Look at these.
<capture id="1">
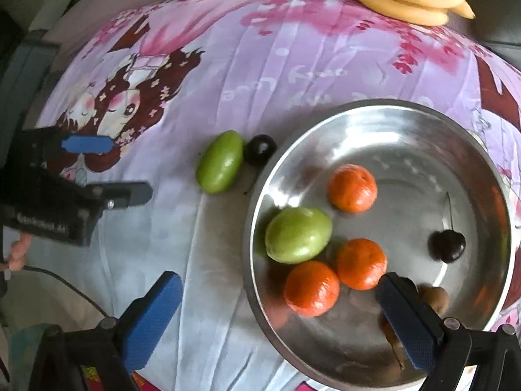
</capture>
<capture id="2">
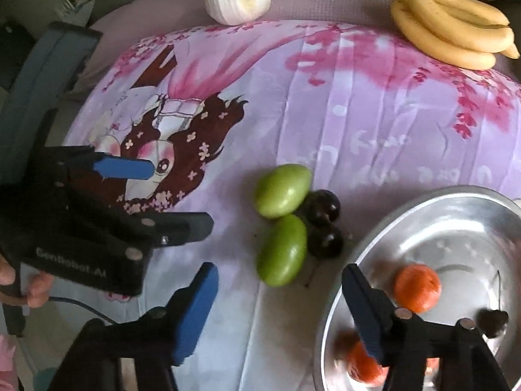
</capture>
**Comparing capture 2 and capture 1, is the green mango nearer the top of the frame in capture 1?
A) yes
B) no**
A) yes

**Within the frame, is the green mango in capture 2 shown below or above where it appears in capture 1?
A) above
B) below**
B) below

